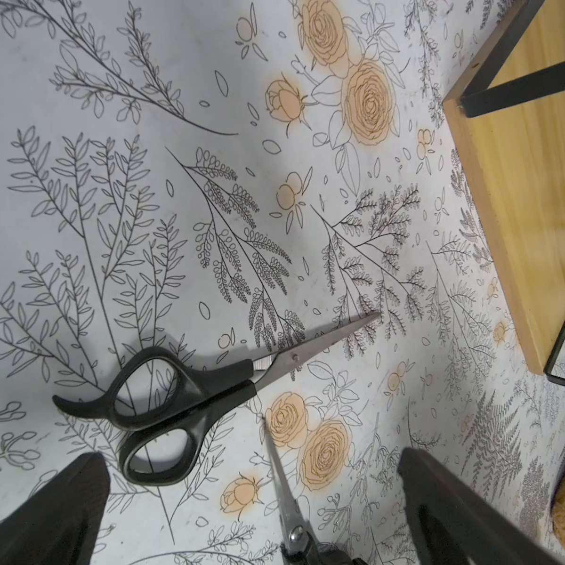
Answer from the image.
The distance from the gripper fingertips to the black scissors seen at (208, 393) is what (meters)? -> 0.039 metres
